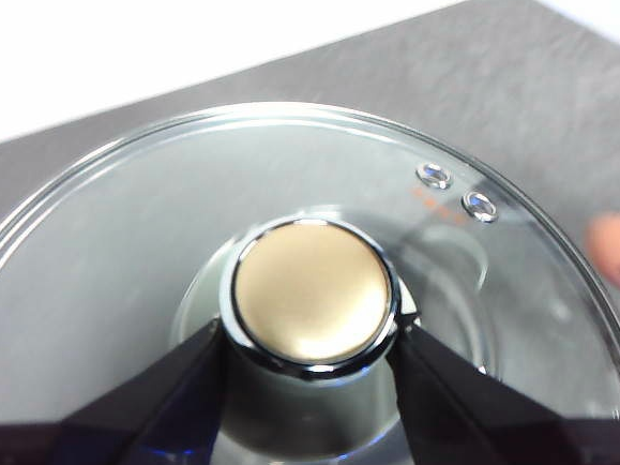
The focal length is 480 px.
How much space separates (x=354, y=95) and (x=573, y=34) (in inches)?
18.36

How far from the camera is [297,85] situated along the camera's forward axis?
788 mm

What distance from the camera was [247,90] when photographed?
780mm

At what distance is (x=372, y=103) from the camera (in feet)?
2.484

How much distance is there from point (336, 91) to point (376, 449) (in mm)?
706

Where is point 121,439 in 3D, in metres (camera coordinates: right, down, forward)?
(-0.028, 0.030, 0.072)

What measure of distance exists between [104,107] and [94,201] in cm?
60.4

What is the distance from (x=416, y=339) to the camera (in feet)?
0.366

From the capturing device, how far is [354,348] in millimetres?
97

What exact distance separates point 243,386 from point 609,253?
1.957 feet

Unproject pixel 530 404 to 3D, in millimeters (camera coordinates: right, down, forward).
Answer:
(38, 30, 84)

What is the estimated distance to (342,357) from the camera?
3.78 inches

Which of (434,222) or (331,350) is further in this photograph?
(434,222)

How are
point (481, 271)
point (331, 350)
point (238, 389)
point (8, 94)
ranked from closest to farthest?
1. point (331, 350)
2. point (238, 389)
3. point (481, 271)
4. point (8, 94)

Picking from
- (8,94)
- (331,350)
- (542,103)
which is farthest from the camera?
(542,103)

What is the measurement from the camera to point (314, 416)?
0.364ft

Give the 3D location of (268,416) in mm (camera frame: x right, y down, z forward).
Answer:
(-10, 43, 114)

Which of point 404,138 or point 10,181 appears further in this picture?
point 10,181

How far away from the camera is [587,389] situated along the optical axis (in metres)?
0.174

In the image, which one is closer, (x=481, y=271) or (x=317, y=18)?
(x=481, y=271)

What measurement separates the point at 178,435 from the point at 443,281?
13.6cm

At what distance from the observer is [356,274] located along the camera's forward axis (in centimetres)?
10.8

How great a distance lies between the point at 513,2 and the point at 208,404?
109.3 centimetres
